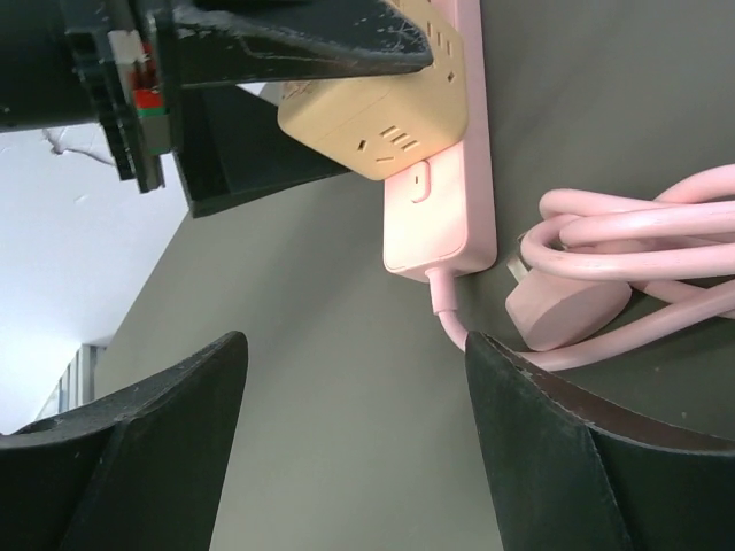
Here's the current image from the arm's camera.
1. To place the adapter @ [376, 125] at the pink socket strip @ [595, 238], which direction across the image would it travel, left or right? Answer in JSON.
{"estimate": "right"}
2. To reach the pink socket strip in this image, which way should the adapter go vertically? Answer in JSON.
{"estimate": "down"}
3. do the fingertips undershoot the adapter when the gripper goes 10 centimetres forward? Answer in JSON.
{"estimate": false}
